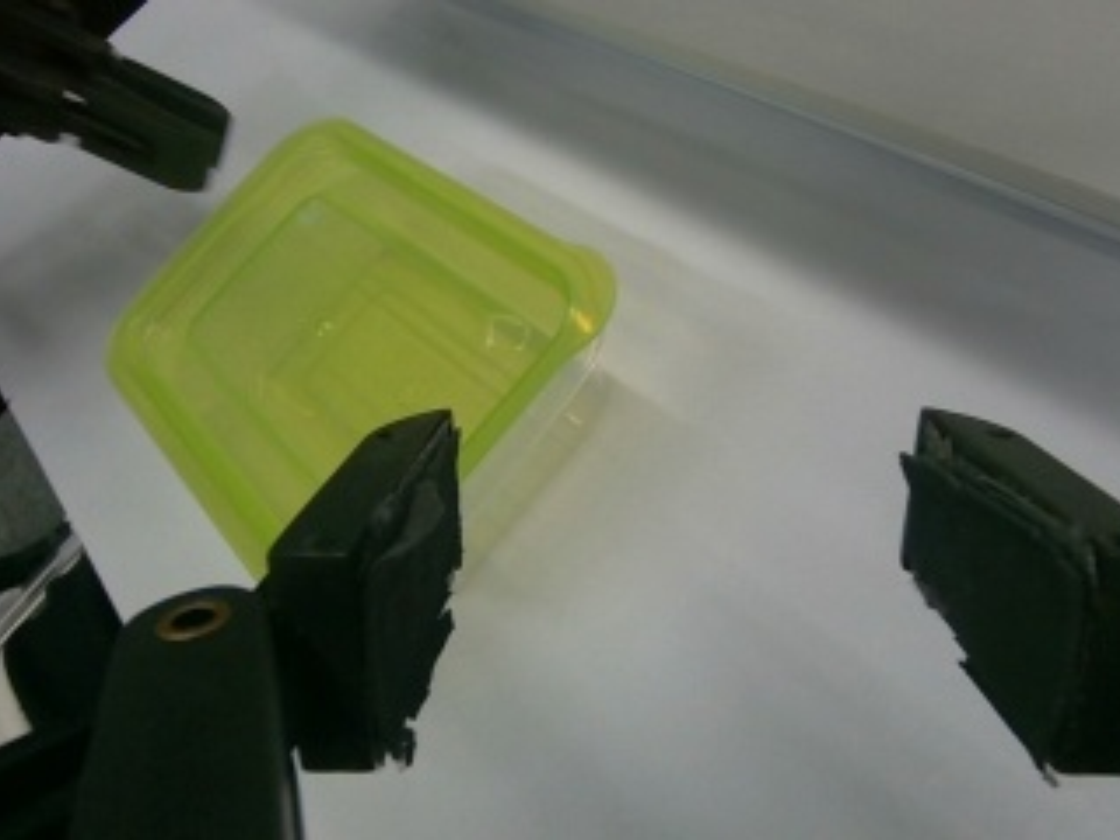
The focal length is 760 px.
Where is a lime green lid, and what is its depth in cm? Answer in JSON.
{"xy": [365, 302], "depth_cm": 27.2}
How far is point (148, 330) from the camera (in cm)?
24.1
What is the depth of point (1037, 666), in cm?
7.2
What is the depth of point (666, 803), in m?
0.179
